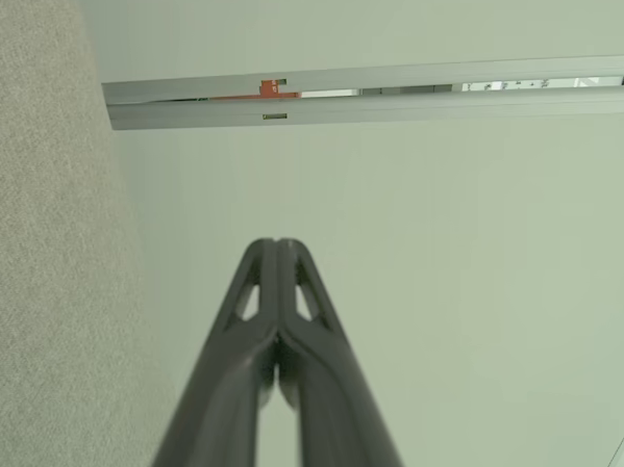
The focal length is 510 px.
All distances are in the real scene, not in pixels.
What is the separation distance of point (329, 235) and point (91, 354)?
22.14 inches

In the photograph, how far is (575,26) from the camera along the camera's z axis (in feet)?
2.209

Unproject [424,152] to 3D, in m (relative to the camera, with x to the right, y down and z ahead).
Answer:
(0.164, -0.120, 0.770)

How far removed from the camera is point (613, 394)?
3.593 feet

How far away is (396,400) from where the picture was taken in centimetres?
109.3

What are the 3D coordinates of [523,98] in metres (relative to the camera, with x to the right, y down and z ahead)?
(0.292, -0.188, 0.735)

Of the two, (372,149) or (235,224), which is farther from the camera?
(235,224)

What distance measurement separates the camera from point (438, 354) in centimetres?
102.0

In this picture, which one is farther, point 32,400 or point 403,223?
point 403,223

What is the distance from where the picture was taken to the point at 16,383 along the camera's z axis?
0.234m

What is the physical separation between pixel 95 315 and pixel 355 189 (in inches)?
21.00

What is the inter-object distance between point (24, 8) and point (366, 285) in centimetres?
73.5

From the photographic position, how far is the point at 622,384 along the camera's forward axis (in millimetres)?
1078

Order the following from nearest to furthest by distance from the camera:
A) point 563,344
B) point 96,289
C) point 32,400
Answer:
point 32,400, point 96,289, point 563,344

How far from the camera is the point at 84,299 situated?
12.28 inches

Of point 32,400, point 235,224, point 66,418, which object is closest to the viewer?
point 32,400

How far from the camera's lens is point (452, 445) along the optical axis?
1.184m

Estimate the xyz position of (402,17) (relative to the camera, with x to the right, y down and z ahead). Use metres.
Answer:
(0.114, -0.275, 0.655)

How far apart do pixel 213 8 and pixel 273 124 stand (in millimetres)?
175

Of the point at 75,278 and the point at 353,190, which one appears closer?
the point at 75,278

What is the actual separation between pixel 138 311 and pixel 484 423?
95.4 cm

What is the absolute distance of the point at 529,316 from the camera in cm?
97.0

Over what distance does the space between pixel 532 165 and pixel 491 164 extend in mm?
62
